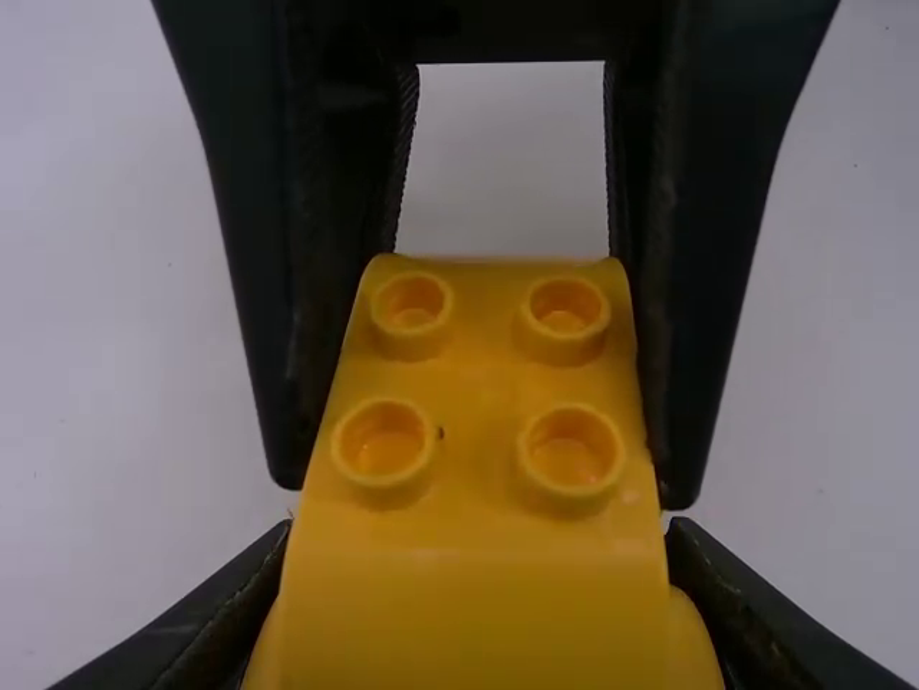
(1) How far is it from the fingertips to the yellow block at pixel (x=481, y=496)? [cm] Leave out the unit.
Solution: 4
